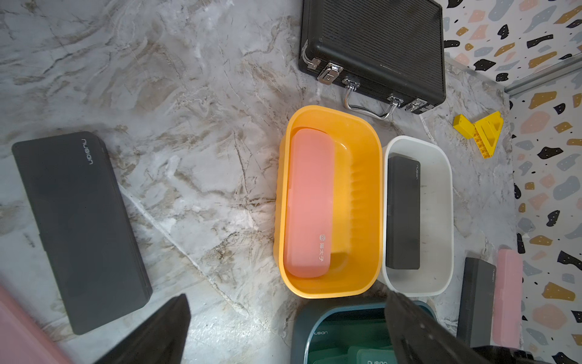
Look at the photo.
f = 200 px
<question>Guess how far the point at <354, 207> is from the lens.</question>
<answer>The depth is 35.7 centimetres.</answer>
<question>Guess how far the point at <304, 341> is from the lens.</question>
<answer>The depth is 25.8 centimetres.</answer>
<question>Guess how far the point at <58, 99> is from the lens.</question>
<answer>The depth is 23.8 centimetres.</answer>
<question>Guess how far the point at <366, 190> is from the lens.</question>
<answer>The depth is 33.7 centimetres.</answer>
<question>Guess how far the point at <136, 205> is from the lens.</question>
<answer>The depth is 25.5 centimetres.</answer>
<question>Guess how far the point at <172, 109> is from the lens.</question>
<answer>The depth is 28.0 centimetres.</answer>
